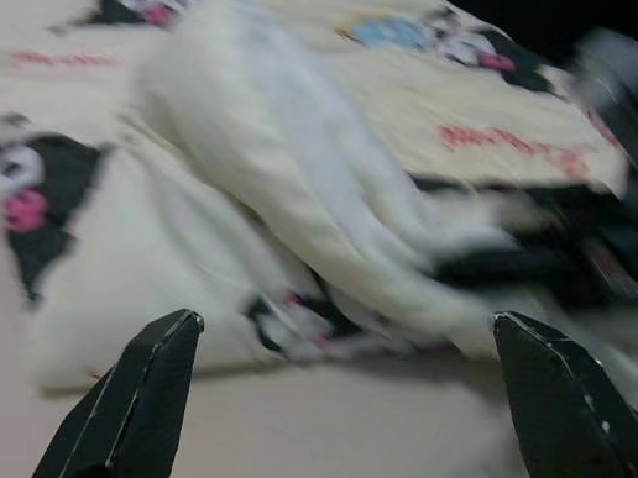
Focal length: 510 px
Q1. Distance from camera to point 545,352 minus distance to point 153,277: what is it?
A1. -0.280 m, approximately.

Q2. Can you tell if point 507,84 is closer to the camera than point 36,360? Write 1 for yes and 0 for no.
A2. 0

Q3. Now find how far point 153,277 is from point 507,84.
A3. Somewhere around 0.479 m.

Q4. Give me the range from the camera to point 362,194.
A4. I'd say 0.320 m.

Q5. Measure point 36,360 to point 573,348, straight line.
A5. Approximately 0.356 m.

